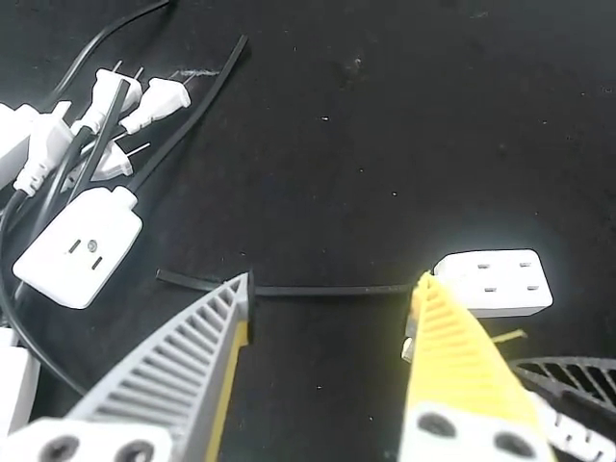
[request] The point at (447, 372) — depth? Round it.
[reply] 3 inches
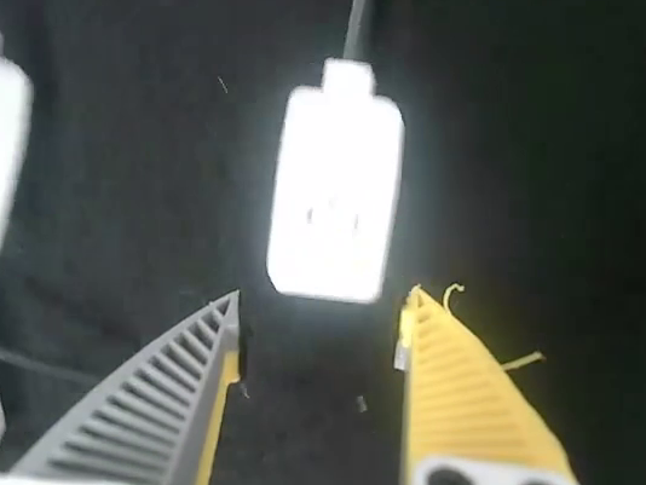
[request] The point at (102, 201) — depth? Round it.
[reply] 6 inches
